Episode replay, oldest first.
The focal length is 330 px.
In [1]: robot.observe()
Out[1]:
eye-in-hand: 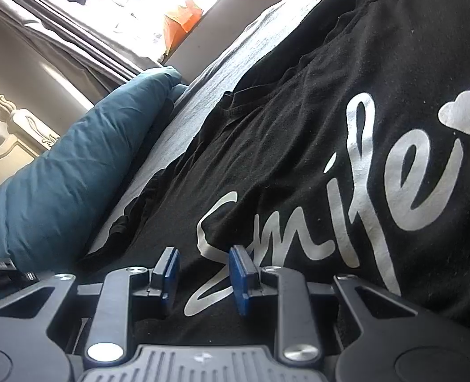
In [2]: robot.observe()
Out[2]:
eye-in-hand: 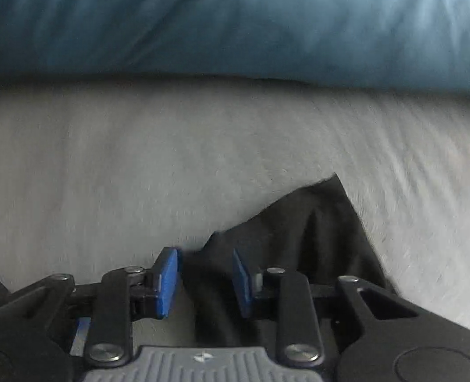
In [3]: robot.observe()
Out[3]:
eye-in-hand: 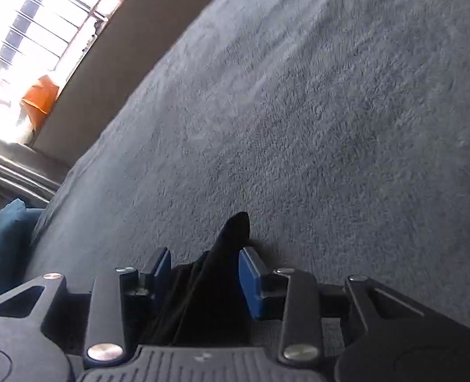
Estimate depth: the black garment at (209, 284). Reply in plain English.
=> The distance between the lens and the black garment at (209, 284) is 13.7 cm.
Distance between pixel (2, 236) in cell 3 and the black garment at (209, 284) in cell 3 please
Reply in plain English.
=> The estimated distance from the black garment at (209, 284) in cell 3 to pixel (2, 236) in cell 3 is 90.3 cm.
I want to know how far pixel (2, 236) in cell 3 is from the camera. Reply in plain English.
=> Pixel (2, 236) in cell 3 lies at roughly 76.4 cm from the camera.
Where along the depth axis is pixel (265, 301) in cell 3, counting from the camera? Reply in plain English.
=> The camera is separated from pixel (265, 301) in cell 3 by 9.0 cm.
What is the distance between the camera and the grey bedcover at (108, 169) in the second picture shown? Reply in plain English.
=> The grey bedcover at (108, 169) in the second picture shown lies at roughly 22.1 cm from the camera.
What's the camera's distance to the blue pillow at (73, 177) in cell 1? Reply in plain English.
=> Looking through the camera, the blue pillow at (73, 177) in cell 1 is about 55.9 cm away.
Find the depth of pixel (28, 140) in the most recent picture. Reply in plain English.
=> Pixel (28, 140) in the most recent picture lies at roughly 150.9 cm from the camera.
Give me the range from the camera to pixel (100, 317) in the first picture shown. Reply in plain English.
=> Judging by eye, pixel (100, 317) in the first picture shown is 7.0 cm from the camera.
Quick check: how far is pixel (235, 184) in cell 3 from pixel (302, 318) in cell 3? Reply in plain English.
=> The distance separating pixel (235, 184) in cell 3 and pixel (302, 318) in cell 3 is roughly 13.7 cm.
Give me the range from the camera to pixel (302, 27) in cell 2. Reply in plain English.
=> The z-distance from the camera to pixel (302, 27) in cell 2 is 19.4 cm.
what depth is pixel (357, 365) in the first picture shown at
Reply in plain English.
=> The camera sees pixel (357, 365) in the first picture shown at a depth of 5.3 cm.
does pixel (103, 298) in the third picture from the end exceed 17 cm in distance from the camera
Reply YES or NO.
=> NO
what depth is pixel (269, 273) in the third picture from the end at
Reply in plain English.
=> From where the picture was taken, pixel (269, 273) in the third picture from the end is about 10.2 cm away.
